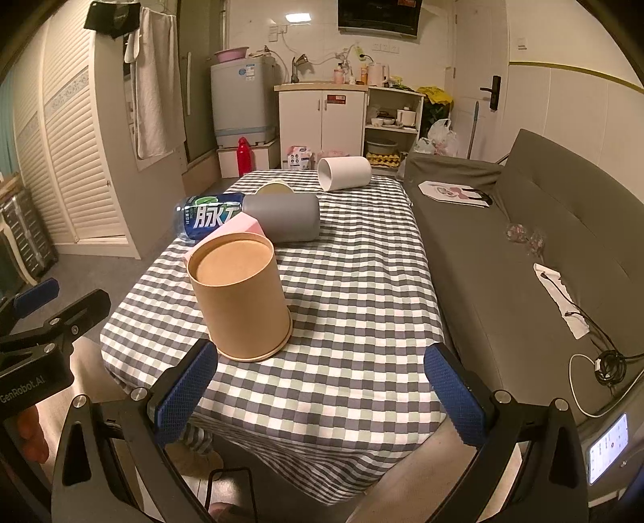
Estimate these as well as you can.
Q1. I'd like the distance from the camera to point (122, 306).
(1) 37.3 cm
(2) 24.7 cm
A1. 2

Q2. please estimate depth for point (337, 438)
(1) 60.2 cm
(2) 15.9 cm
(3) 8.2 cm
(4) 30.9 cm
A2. 2

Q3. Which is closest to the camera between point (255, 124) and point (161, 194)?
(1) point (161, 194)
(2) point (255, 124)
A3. 1

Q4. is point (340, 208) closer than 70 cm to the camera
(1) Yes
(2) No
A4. 1

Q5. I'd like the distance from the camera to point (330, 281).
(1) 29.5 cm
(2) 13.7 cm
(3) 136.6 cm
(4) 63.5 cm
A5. 1

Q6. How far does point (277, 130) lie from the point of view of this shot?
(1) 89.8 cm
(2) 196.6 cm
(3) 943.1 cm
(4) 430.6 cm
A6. 2

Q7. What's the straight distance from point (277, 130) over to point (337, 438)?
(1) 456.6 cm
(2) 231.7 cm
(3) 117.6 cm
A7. 2

